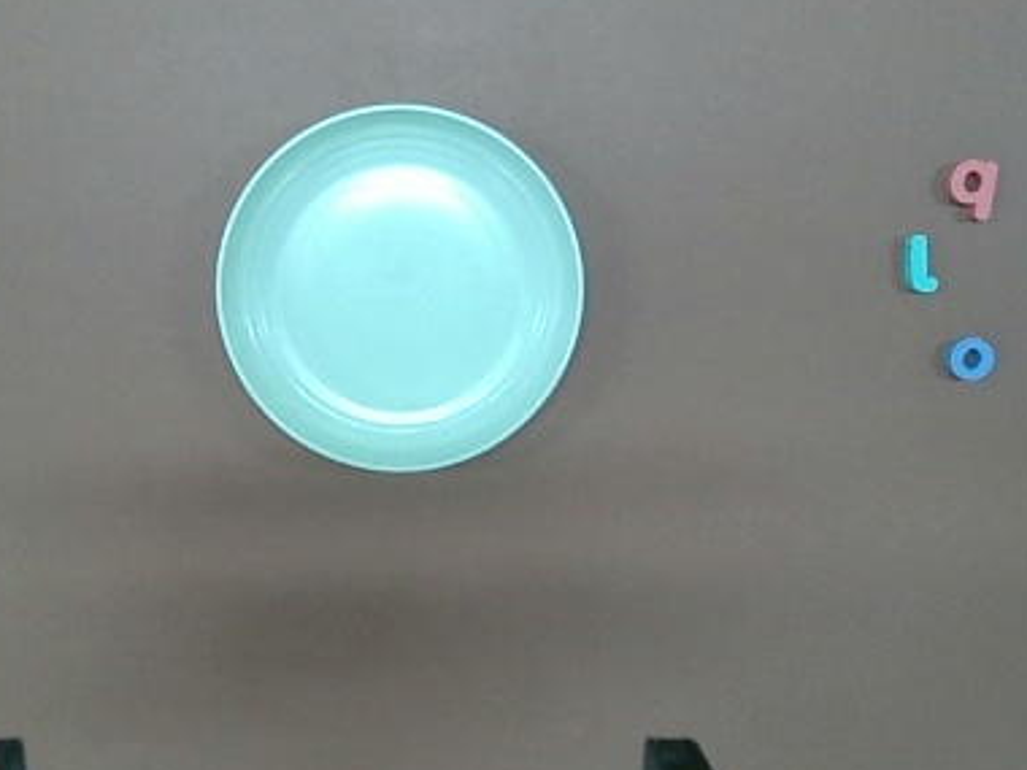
Determine the physical width of the green plate at (401,287). Measure in centimeters. -> 19.6 cm
